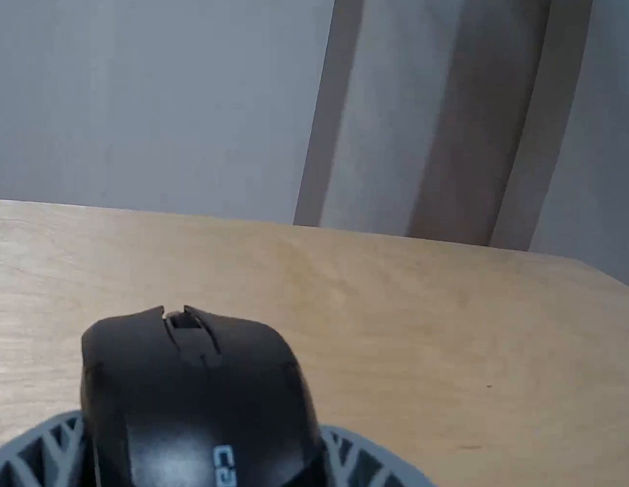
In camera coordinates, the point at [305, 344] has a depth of 0.211 meters.
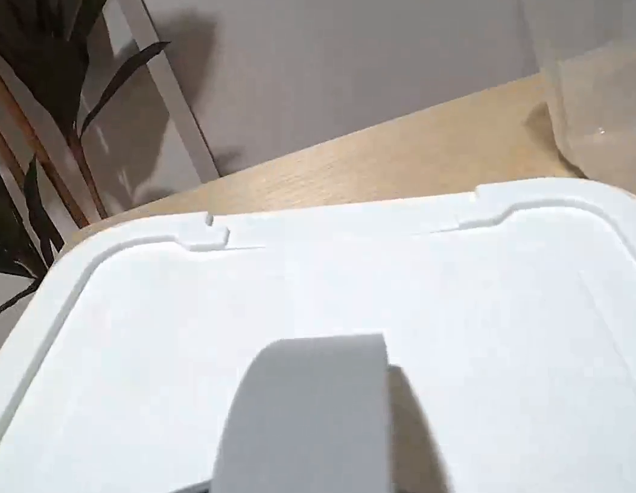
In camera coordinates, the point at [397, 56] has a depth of 1.389 meters.
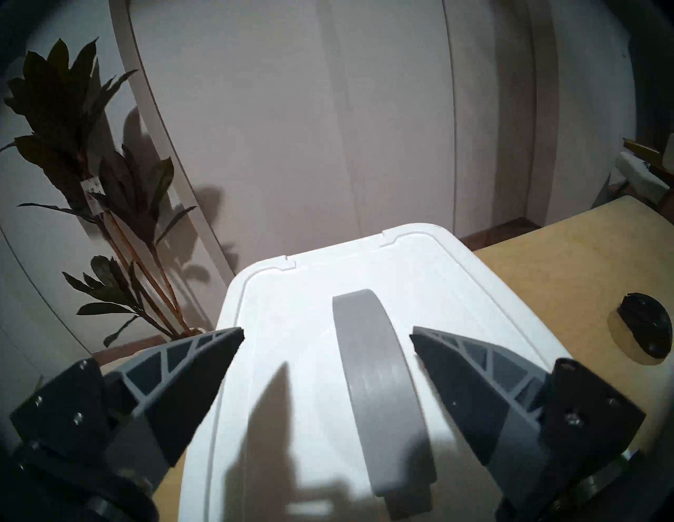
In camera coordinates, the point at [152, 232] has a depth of 0.954 meters.
